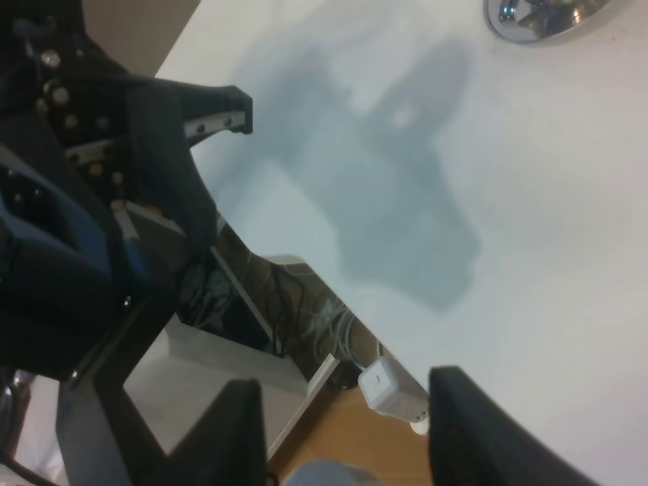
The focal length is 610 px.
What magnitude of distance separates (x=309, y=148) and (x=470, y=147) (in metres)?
0.153

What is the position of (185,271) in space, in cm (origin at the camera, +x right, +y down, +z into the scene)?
(-47.6, 8.7, 213.5)

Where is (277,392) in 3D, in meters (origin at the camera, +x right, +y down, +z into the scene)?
(-0.101, 0.333, 1.398)

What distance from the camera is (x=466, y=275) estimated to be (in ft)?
1.045

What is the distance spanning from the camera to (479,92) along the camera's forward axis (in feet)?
1.191

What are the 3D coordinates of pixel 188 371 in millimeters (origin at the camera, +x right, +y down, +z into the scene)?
(-257, 240, 1183)

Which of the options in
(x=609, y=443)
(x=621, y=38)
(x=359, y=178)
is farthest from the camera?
(x=359, y=178)

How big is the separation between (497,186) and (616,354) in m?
0.110

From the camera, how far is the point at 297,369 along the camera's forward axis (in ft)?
5.124

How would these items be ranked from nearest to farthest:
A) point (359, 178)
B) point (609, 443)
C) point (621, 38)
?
point (609, 443) < point (621, 38) < point (359, 178)

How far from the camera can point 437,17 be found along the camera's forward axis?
1.377ft

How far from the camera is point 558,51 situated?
13.02 inches

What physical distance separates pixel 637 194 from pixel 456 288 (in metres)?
0.096

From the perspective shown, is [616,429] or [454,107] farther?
[454,107]

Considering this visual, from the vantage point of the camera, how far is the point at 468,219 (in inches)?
13.08

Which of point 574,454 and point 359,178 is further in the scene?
point 359,178

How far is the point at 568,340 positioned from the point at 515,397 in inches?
1.35

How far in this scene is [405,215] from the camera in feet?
1.206

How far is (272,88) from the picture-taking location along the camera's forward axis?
0.547 metres

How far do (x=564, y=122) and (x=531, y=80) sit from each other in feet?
0.129

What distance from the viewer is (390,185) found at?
1.271 feet

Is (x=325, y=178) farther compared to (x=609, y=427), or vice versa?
(x=325, y=178)

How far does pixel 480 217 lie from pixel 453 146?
56 millimetres
